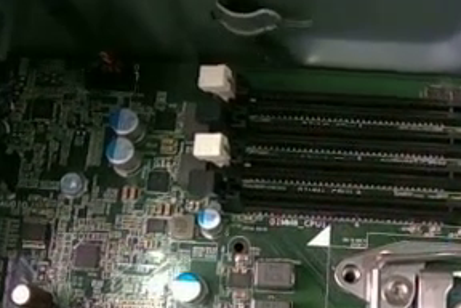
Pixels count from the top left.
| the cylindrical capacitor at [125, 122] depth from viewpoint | 18.0 centimeters |
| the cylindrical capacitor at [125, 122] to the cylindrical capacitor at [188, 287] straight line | 5.2 centimeters |
